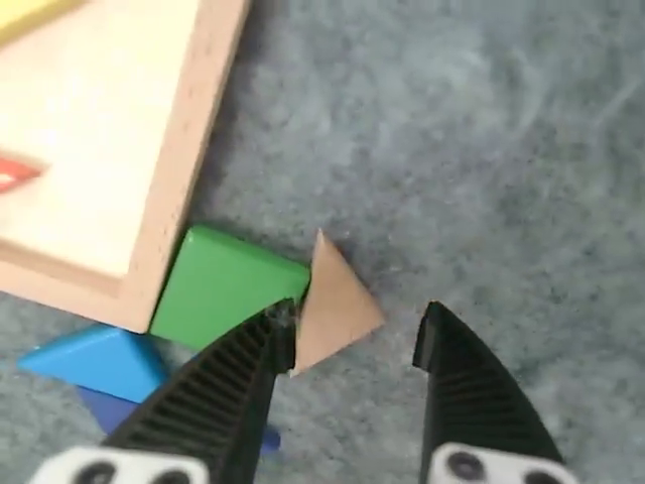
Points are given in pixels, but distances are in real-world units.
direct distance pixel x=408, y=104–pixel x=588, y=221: 0.06 m.
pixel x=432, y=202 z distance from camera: 0.13 m.
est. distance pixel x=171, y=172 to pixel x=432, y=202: 0.07 m.
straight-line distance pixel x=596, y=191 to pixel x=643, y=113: 0.02 m.
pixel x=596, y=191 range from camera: 0.13 m.
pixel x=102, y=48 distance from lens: 0.11 m.
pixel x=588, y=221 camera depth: 0.13 m.
